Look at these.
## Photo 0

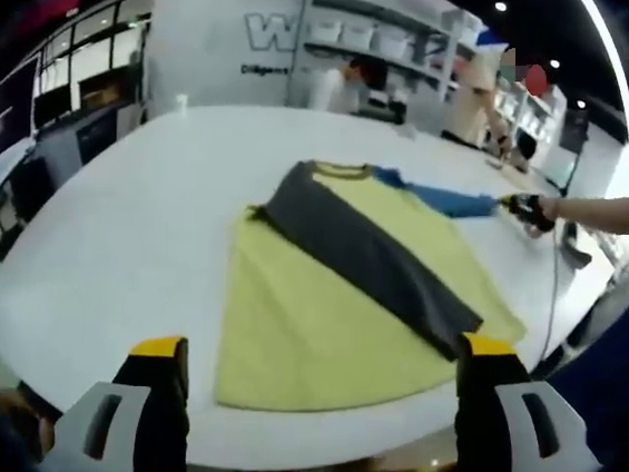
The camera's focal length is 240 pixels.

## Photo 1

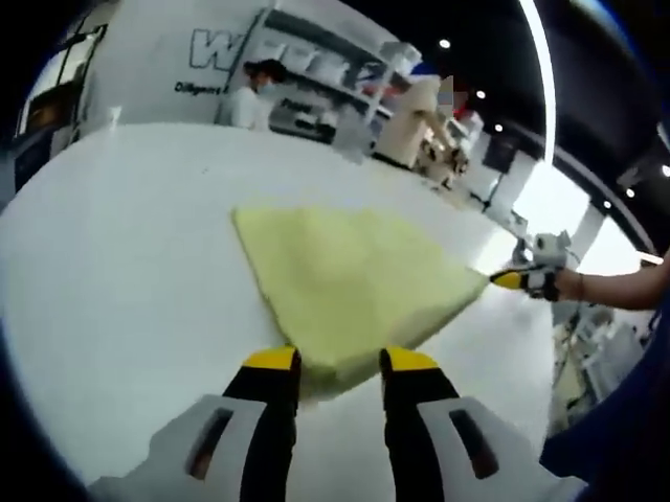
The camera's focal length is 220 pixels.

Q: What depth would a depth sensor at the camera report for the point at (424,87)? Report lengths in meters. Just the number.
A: 1.095
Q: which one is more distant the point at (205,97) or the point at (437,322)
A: point at (205,97)
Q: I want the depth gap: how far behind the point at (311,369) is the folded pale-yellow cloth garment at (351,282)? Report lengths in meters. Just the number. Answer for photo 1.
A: 0.090
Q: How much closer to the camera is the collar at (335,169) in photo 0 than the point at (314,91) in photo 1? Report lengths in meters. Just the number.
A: 1.777
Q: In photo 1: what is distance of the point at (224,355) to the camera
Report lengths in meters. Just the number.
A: 0.116
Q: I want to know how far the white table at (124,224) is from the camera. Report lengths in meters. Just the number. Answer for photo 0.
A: 0.269
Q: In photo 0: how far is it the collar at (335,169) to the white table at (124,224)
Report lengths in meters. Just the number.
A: 0.406
